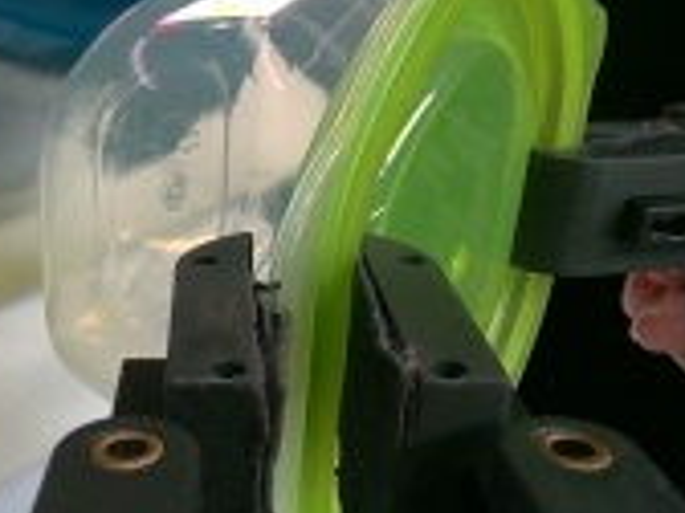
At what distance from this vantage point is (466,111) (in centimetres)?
16.8

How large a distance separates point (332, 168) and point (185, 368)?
34 mm

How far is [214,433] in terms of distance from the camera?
0.254 ft

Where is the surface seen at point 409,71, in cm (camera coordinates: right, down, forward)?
(0.8, -2.2, 11.0)

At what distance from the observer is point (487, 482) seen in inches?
3.01

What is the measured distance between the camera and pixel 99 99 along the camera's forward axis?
16.6 centimetres

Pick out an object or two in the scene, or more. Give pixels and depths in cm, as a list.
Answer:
- green lid (454, 103): 16.5 cm

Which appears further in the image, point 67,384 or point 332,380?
point 67,384

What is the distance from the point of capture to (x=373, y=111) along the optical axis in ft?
0.342

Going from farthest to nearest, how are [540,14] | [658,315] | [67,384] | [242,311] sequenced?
[67,384] > [658,315] > [540,14] > [242,311]

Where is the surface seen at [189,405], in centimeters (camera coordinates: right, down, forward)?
(-1.4, 1.3, 7.7)

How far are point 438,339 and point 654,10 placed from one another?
1140 millimetres

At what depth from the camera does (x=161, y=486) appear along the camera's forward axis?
6.6 cm

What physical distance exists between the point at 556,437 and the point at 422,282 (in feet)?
0.085

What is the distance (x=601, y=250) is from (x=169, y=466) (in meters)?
0.136

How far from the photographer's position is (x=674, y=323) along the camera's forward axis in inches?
8.97

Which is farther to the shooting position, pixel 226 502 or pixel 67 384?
pixel 67 384

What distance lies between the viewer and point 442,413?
7.8cm
